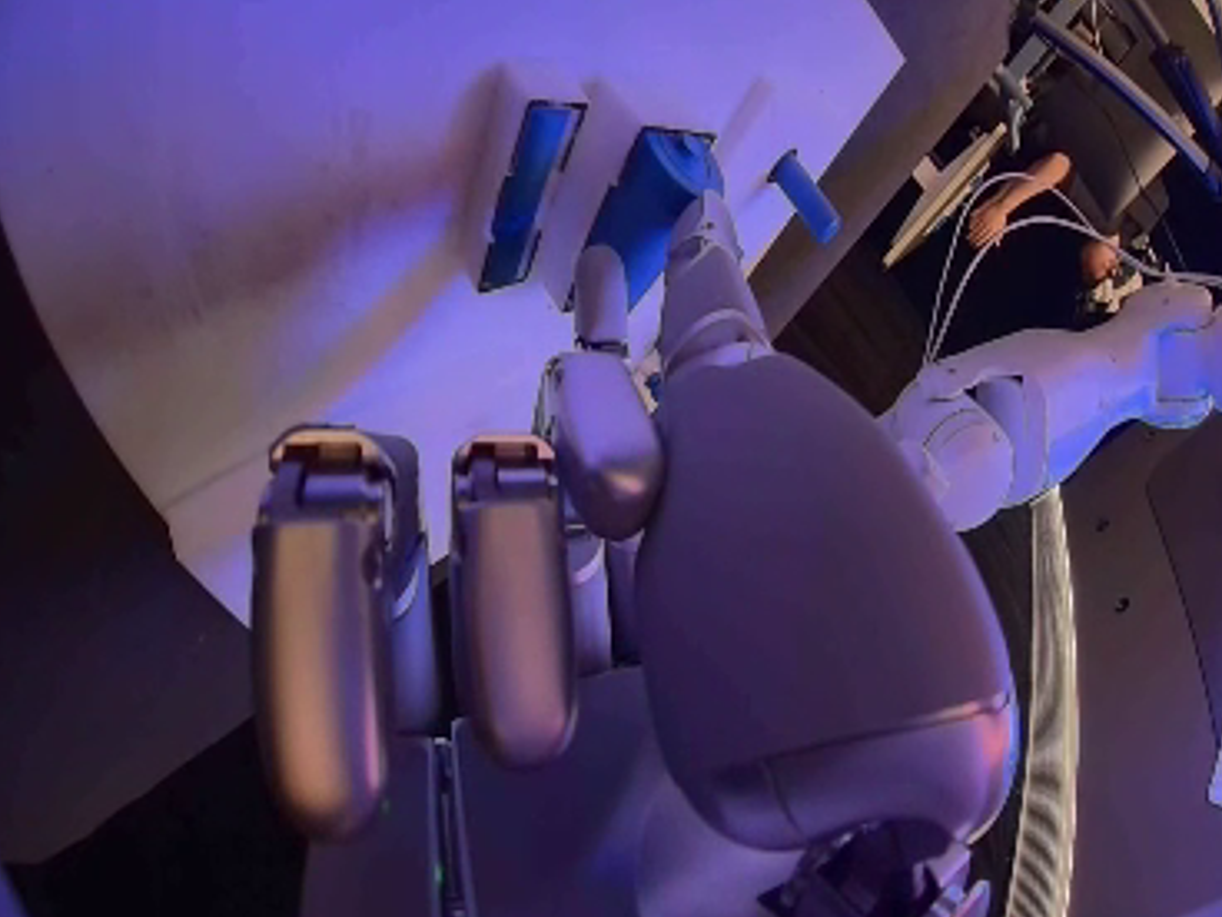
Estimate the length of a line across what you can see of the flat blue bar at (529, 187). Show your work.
Actual size ≈ 5.3 cm
Edge pixels: (496, 289), (558, 103)
Size in pixels = sqrt((558 - 496)^2 + (289 - 103)^2) = 196 px
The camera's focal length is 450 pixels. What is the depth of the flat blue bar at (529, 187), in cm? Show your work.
Depth = focal length * actual size / size in pixels = 450 * 5.3 / 196 = 12.2 cm
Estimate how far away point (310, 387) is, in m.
0.11
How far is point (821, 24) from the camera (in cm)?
16.5
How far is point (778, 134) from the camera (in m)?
0.21
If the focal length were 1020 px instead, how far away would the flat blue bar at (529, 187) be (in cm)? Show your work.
Depth = focal length * actual size / size in pixels = 1020 * 5.3 / 196 = 27.6 cm
